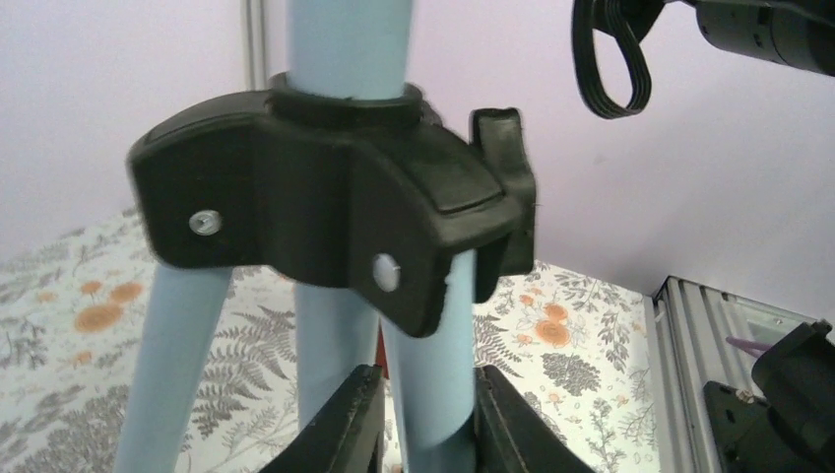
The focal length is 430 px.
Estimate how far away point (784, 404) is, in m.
0.31
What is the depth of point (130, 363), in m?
0.39
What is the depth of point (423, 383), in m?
0.09
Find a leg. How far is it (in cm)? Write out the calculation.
Position in the image: (430, 362)
Endpoints: (389, 362), (473, 362)
Size in pixels = 473 − 389 = 84 px
True size ≈ 1.7 cm
Distance from the camera = focal length × true size ÷ size in pixels = 430 × 1.7 ÷ 84 = 8.7 cm
